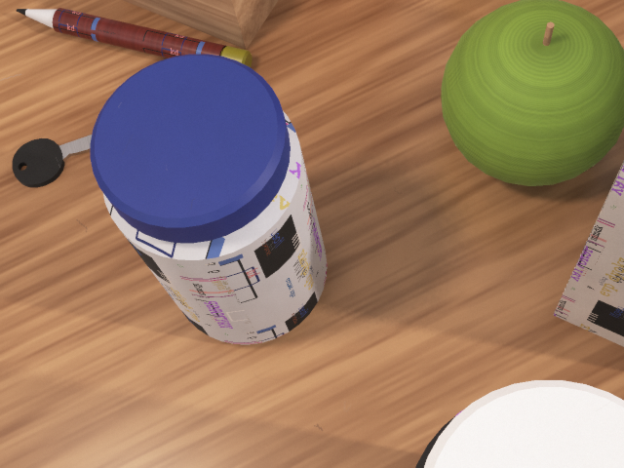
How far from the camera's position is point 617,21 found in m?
0.384

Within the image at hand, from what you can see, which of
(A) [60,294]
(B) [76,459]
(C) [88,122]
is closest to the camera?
(B) [76,459]

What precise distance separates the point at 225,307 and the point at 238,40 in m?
0.149

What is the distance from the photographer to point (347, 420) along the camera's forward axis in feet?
1.071

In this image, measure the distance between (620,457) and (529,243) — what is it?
0.591 feet

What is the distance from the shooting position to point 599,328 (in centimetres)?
32.2

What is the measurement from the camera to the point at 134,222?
0.814 ft

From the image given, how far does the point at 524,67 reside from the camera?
305mm

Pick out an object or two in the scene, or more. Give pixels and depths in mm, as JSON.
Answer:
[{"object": "key", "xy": [45, 160], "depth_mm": 383}]

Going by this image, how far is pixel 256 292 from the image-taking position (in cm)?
28.9

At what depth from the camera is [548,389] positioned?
0.591 ft

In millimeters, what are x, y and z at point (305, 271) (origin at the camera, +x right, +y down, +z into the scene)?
(-2, 13, 307)

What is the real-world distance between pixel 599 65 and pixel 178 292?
16.5 centimetres

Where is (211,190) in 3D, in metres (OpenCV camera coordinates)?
(-0.028, -0.012, 0.242)

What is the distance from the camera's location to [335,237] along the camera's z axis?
357mm

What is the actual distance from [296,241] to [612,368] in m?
0.132

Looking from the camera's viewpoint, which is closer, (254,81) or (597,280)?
(254,81)

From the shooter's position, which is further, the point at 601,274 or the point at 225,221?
the point at 601,274
